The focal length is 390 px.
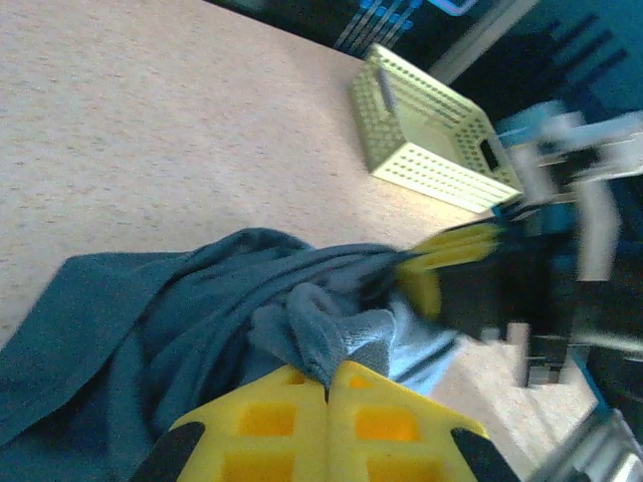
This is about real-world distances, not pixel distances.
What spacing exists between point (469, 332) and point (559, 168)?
0.102 meters

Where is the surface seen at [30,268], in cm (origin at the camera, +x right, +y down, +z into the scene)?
(-19.8, 1.9, 26.3)

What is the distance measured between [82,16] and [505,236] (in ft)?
1.484

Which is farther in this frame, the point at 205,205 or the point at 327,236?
the point at 327,236

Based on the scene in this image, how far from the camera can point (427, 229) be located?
58.5cm

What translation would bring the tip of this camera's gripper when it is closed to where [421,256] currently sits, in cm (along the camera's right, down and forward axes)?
(6.0, -2.4, 14.6)

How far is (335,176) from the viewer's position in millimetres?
515

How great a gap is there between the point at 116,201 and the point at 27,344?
0.134 meters

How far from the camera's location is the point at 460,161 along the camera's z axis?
30.04 inches

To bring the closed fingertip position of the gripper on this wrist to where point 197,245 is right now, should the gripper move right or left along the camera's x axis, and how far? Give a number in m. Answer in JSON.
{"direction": "left", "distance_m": 0.111}

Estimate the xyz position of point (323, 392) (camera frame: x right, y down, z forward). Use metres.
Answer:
(0.000, 0.029, 0.074)

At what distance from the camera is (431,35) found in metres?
0.774

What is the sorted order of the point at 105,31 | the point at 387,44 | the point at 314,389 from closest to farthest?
1. the point at 314,389
2. the point at 105,31
3. the point at 387,44

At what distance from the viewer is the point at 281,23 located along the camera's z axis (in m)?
0.635

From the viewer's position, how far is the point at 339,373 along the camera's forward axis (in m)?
0.082

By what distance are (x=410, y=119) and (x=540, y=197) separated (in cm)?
58.6

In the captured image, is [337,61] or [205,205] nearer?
[205,205]

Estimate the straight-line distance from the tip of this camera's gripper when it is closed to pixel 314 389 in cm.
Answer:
1.9

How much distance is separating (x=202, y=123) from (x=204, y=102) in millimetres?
32

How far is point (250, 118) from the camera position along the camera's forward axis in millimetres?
471

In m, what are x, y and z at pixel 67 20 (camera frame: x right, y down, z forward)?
(-0.250, -0.217, 0.382)

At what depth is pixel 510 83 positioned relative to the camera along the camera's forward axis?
771 millimetres

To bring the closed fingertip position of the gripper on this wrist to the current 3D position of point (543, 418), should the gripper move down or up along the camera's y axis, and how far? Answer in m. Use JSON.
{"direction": "down", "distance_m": 0.207}

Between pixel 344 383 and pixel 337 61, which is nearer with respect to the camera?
pixel 344 383

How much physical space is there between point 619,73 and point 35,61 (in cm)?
81.1

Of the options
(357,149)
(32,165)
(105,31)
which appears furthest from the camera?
(357,149)

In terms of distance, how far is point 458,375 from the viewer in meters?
0.466
